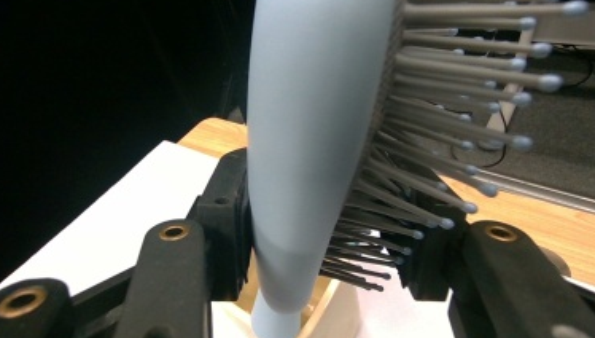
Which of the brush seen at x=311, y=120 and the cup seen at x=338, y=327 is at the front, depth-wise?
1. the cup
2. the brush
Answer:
2. the brush
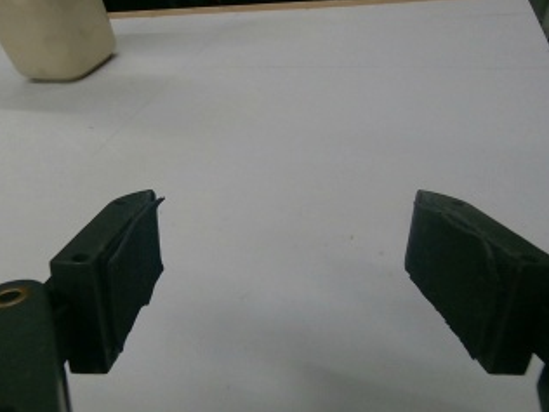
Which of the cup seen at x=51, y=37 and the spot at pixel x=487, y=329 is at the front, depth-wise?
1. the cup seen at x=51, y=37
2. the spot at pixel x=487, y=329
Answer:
2. the spot at pixel x=487, y=329
